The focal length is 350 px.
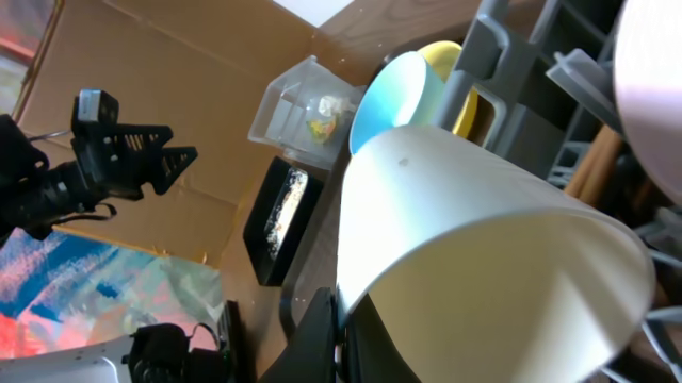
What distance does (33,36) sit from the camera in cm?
85.2

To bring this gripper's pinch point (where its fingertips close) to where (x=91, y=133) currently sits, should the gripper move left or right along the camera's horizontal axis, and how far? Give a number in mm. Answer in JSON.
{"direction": "left", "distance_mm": 259}

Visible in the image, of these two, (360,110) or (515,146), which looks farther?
(360,110)

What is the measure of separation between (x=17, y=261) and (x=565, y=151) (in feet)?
4.20

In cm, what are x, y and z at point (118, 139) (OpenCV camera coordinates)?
(-24.6, -5.7, 38.6)

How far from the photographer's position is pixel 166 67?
95.0 cm

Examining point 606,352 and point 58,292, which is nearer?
point 606,352

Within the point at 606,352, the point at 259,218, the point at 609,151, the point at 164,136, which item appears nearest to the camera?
the point at 606,352

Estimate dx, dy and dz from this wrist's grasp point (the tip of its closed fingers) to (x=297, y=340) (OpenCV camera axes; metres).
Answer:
(-0.007, -0.007, -0.031)

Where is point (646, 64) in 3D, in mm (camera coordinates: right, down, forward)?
(94, -38, 105)

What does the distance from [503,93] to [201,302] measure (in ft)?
3.83

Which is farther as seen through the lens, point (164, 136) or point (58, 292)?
point (58, 292)

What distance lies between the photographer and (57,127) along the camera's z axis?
890mm

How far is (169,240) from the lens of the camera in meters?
1.05

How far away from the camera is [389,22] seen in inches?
22.09

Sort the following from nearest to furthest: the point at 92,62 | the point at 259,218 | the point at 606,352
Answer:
the point at 606,352, the point at 259,218, the point at 92,62

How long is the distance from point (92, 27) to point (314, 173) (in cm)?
75.4

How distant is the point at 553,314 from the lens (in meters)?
0.12

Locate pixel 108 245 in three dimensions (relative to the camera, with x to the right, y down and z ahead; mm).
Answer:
(-677, 163, 1011)

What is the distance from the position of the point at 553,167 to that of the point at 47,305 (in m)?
1.29

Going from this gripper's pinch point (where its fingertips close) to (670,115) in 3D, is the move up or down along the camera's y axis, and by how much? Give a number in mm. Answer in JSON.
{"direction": "up", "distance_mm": 57}

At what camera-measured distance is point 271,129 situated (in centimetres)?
75.9

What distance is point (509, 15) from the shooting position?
292mm

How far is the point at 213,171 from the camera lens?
105.1 centimetres

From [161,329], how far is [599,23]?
24.95 inches

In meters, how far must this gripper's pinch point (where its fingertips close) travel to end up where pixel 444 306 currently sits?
0.06

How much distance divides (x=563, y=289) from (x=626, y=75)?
0.243ft
